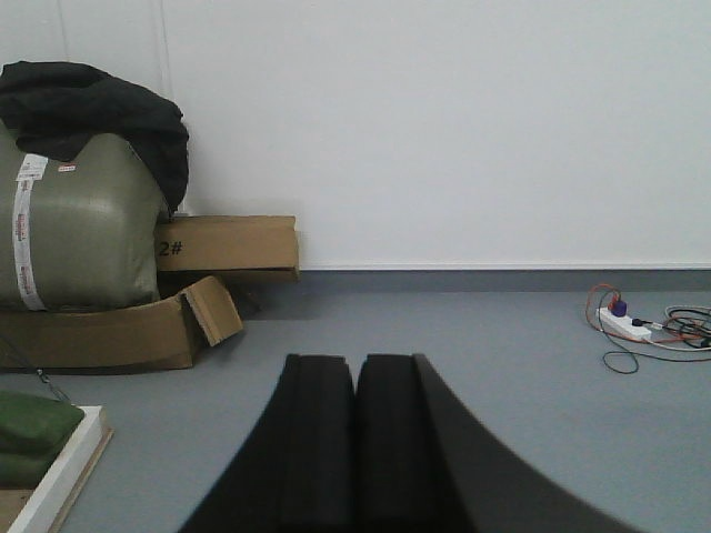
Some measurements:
The range from the camera to the surface at (391, 48) is 6 feet.
The z-distance from the camera to the surface at (654, 449) is 5 feet.
From the camera's viewpoint, the closer of the surface at (56, 338) and the surface at (239, 180) is the surface at (56, 338).
As for the surface at (70, 224) and the surface at (354, 130), the farther away is the surface at (354, 130).
From the lens, the surface at (177, 174) is about 6 feet away.
